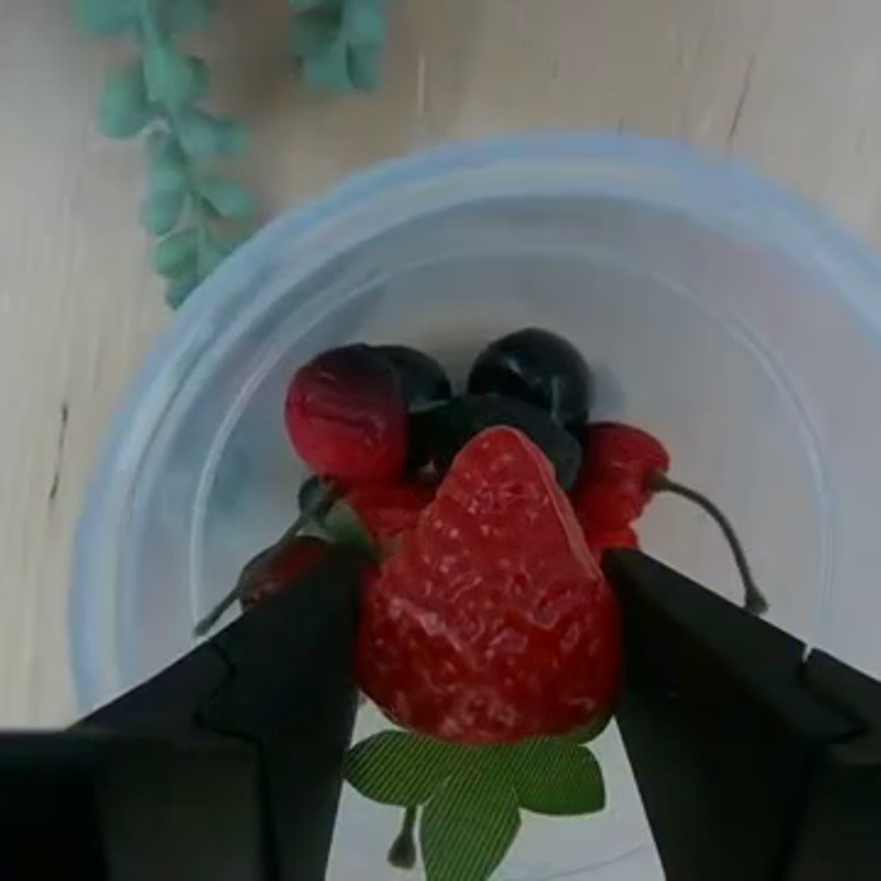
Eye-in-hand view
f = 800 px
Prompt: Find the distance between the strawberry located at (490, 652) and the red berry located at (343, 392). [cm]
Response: About 4.0 cm

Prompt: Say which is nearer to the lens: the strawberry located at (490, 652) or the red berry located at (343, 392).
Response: The strawberry

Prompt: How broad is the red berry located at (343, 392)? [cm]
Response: About 1.6 cm

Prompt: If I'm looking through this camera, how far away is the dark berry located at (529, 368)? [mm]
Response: About 131 mm

